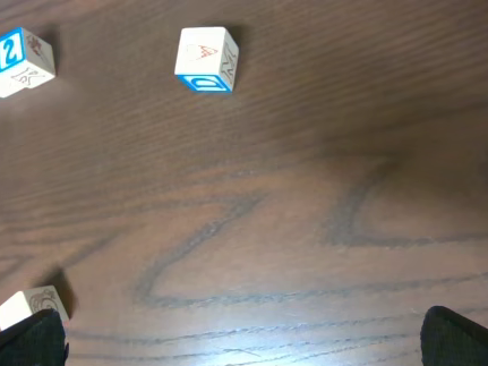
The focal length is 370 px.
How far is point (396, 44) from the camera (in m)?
0.216
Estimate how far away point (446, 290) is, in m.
0.196
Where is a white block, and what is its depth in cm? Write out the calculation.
Location: (207, 58)
Edge pixels: (202, 91), (211, 28)
Apparent size = sqrt((211 - 202)^2 + (91 - 28)^2) = 64 px
Physical size ≈ 3.9 cm
Depth = focal length * physical size / apparent size = 370 * 3.9 / 64 = 22.5 cm
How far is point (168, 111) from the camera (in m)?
0.261
